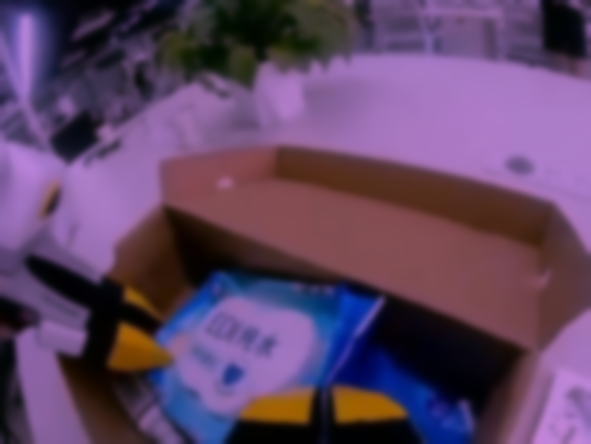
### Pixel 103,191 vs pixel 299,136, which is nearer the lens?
pixel 299,136

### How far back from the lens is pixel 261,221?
22.0 centimetres

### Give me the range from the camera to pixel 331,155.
31.8 centimetres

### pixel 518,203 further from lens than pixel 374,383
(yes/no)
yes

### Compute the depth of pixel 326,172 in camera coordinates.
32.6 centimetres

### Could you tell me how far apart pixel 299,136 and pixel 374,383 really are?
44.5 centimetres

